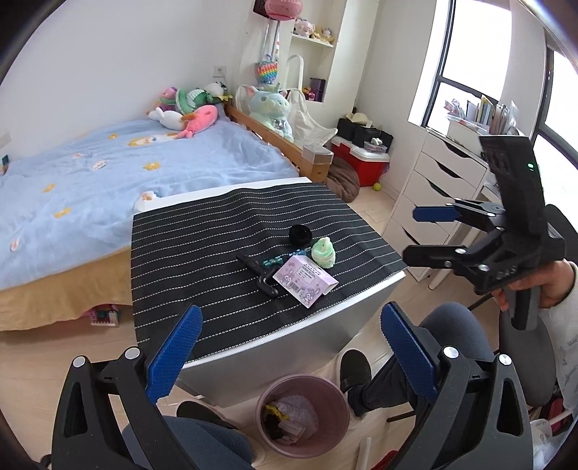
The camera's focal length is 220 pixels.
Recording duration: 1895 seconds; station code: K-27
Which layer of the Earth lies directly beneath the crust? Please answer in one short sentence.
The mantle lies directly beneath the Earth's crust.
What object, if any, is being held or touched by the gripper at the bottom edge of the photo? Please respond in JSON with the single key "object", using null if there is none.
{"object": null}
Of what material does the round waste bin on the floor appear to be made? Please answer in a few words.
Pinkish plastic
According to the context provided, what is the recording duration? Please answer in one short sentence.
The recording duration is 1895 seconds.
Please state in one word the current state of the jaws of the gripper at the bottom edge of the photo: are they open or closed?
Open
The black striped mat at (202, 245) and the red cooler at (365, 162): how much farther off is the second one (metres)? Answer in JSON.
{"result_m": 1.183}
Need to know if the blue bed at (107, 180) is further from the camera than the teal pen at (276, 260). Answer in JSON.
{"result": true}
